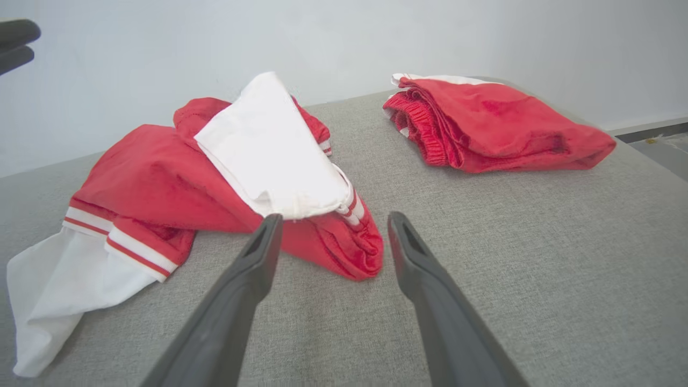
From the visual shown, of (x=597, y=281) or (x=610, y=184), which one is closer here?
(x=597, y=281)

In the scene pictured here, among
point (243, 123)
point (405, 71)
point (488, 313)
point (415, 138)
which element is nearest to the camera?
point (488, 313)

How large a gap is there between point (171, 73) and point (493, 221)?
2.012 ft

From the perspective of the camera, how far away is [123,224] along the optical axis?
18.7cm

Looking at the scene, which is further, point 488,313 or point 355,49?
point 355,49

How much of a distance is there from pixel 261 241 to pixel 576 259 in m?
0.197

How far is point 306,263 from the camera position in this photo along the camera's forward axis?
0.612ft

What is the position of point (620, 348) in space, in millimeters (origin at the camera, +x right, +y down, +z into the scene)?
(148, 72, 133)

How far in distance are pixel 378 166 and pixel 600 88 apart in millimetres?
719

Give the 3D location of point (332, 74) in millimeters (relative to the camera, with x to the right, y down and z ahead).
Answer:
(-26, -285, 537)

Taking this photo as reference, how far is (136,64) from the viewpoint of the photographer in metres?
0.485

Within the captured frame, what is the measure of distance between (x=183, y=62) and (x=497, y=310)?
0.630 meters

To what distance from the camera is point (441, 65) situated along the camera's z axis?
1.786ft

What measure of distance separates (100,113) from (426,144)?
0.675 metres

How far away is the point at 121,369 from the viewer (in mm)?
153

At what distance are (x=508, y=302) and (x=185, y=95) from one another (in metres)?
0.638

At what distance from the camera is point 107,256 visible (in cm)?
19.1

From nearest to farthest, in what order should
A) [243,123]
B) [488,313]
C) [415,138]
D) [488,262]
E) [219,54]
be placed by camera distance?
[488,313], [488,262], [243,123], [415,138], [219,54]

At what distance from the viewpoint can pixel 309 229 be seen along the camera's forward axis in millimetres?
171

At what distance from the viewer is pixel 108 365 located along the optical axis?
155 mm

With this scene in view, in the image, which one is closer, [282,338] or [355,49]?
[282,338]

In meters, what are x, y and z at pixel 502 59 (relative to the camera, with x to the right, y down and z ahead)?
(0.333, -0.327, 0.546)

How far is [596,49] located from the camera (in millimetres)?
544
